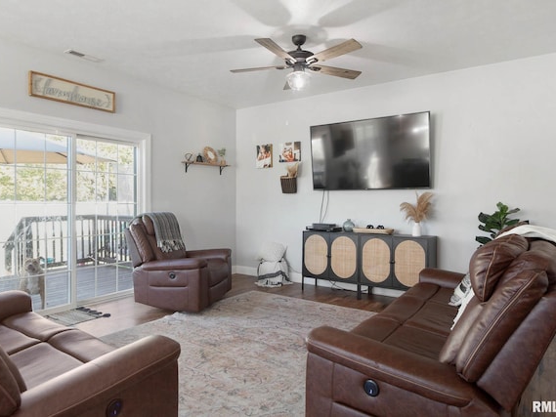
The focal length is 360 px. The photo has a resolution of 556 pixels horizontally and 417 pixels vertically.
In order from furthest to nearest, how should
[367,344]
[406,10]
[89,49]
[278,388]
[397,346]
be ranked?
[89,49] > [406,10] > [278,388] > [397,346] > [367,344]

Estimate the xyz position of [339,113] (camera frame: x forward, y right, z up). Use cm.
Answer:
(489, 82, 127)

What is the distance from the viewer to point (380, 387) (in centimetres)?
141

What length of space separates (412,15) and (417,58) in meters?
0.99

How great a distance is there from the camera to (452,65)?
3.99 m

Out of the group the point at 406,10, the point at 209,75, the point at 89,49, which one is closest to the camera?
the point at 406,10

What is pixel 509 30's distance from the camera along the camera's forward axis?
3130 millimetres

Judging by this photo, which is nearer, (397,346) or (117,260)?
(397,346)

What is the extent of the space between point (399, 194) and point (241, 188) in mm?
2449

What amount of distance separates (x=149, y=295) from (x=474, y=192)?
144 inches

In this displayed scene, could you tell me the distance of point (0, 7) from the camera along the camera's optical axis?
2.65 metres

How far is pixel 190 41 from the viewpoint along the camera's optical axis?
3.28 meters

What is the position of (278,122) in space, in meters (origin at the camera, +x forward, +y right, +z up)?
(5.41, 0.01, 1.28)

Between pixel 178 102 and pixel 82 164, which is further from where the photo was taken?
pixel 178 102

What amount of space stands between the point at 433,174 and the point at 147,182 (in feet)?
11.3

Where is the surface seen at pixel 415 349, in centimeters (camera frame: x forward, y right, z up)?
(178, 67, -68)

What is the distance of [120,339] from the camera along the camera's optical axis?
2.96m

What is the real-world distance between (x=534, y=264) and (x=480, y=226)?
2.75 m

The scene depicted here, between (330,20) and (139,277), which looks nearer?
(330,20)

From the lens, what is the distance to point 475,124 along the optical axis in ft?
13.2

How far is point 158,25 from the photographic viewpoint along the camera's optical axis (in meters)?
2.98

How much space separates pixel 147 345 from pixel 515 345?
129 cm

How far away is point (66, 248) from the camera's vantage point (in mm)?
3797
